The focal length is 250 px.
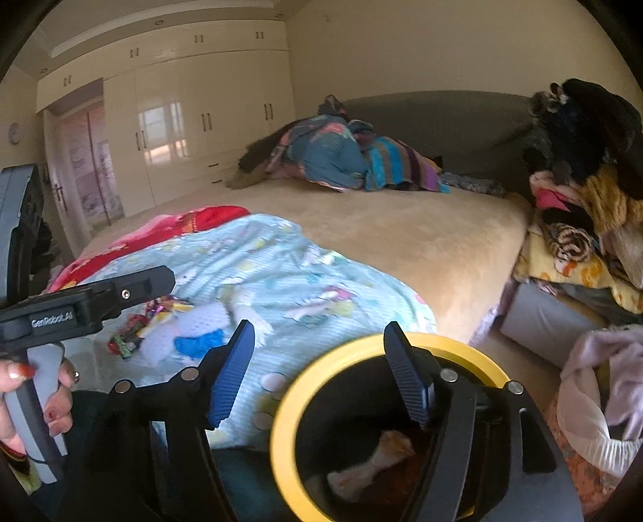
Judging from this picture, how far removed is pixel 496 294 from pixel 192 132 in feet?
9.868

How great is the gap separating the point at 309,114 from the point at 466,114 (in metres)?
2.057

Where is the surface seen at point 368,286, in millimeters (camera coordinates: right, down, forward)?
(84, 39, 420)

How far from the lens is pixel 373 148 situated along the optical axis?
1.138 m

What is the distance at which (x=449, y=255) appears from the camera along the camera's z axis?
20.28 inches

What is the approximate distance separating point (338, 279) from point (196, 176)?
2.721 meters

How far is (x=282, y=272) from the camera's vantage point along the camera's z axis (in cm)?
47.8

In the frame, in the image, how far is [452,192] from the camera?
39.79 inches

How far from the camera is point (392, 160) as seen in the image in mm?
1046

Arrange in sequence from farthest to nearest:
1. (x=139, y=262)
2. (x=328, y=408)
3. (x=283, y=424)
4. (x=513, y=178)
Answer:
(x=513, y=178)
(x=139, y=262)
(x=328, y=408)
(x=283, y=424)

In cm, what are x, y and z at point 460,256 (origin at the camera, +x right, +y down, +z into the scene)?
(33.2, -1.8, 51.6)

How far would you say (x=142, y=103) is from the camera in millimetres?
1720

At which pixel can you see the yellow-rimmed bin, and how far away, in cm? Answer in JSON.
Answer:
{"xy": [281, 425], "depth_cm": 20.4}

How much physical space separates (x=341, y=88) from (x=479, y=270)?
7.764ft

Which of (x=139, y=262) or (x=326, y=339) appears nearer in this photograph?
(x=326, y=339)

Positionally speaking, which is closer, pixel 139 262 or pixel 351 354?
pixel 351 354

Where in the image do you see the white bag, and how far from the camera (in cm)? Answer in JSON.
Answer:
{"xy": [371, 467], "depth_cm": 29.7}

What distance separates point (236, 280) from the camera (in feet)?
1.552

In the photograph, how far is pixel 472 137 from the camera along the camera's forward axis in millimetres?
1097
